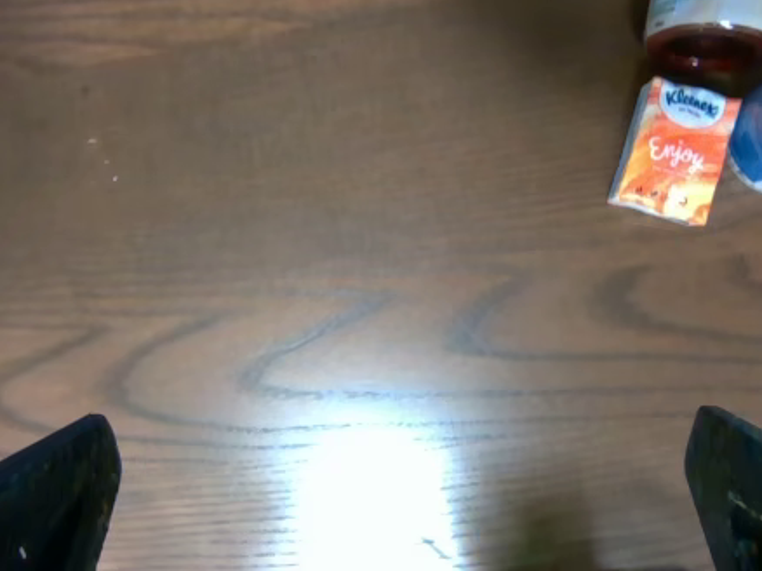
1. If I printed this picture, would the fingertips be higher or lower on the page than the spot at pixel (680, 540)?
higher
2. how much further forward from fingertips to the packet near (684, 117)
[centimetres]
roughly 24.3 centimetres
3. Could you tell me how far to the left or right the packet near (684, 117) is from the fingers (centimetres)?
16.0 centimetres to the right
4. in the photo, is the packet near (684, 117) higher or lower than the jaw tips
higher
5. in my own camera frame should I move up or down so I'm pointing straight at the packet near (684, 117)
up
